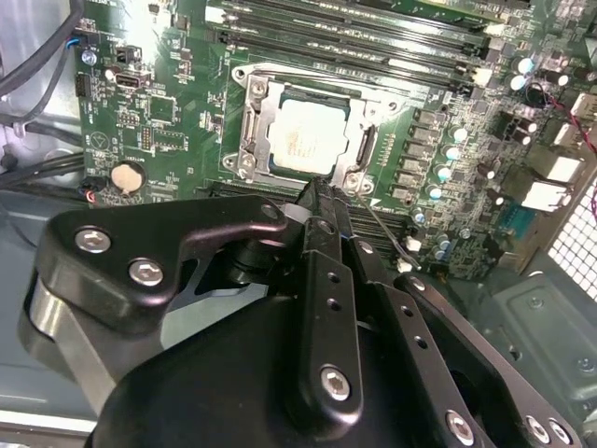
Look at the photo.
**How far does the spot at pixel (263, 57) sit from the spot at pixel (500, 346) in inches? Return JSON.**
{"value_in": 8.7}

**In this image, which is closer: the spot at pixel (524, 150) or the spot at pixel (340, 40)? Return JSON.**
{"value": "spot at pixel (340, 40)"}

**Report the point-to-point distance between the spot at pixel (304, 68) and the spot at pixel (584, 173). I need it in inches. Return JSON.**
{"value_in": 6.9}

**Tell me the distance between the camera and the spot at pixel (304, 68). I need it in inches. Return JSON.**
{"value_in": 8.4}

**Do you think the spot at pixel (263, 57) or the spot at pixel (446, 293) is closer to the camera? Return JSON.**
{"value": "spot at pixel (263, 57)"}

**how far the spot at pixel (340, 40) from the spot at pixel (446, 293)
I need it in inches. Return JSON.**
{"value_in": 7.4}

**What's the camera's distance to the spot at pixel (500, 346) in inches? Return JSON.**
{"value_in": 8.8}

